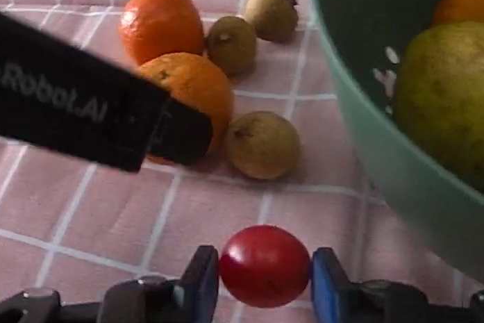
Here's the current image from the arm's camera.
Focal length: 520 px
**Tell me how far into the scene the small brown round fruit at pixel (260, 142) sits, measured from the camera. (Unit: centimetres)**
Approx. 18.9 cm.

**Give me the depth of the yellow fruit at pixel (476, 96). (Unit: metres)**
Approx. 0.149 m.

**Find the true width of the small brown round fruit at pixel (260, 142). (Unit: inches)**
Approx. 1.1 in.

